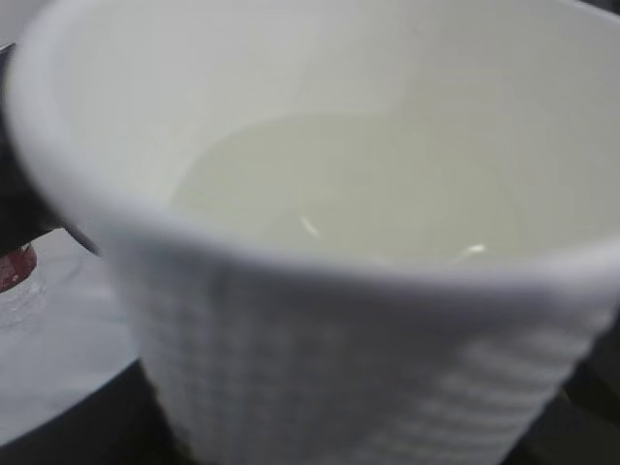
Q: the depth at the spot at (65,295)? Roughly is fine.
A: 16 in
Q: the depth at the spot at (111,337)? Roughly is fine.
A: 14 in
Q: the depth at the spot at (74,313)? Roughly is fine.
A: 15 in
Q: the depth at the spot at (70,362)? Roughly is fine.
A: 14 in
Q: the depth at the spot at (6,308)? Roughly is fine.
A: 15 in
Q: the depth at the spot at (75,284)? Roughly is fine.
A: 16 in
